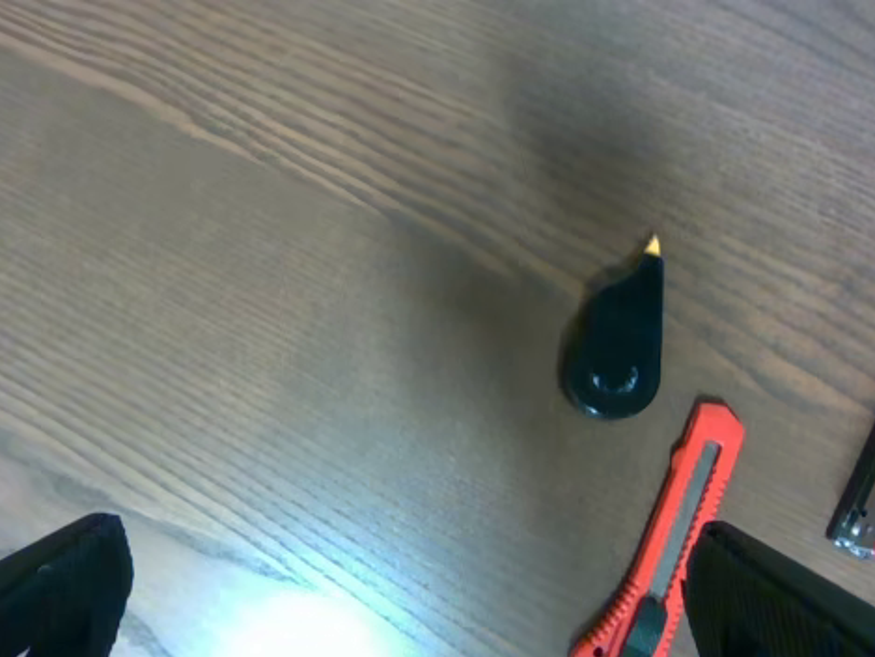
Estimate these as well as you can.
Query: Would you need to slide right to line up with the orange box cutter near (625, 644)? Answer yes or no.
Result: Yes
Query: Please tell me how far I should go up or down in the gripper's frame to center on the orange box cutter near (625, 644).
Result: 17.3 cm down
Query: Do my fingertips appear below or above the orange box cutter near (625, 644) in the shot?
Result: Above
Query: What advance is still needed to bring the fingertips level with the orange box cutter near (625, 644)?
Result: ~11.4 cm
